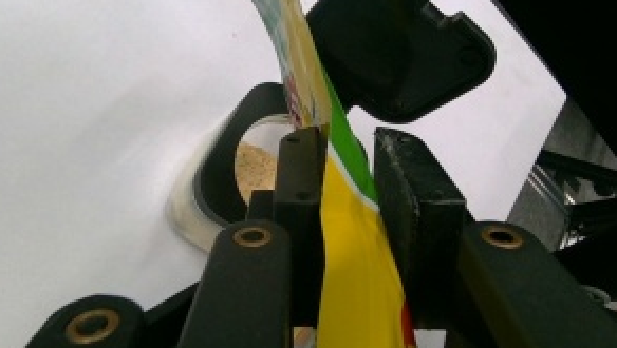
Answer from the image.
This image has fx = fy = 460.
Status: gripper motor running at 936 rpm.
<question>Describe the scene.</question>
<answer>A black gripper holds a yellow and green packet between its jaws. Behind it, an open clear container with a black rim and lid sits on a white surface, with some tan, grainy contents inside. Dark equipment is visible at the right edge.</answer>
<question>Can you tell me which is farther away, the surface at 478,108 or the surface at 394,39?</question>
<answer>The surface at 478,108.</answer>
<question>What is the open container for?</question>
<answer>Storing dry food or powder</answer>
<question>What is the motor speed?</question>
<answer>The gripper motor is running at 936 rpm.</answer>
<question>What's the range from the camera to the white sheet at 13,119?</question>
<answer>9.4 inches.</answer>
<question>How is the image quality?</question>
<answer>Slightly soft and grainy</answer>
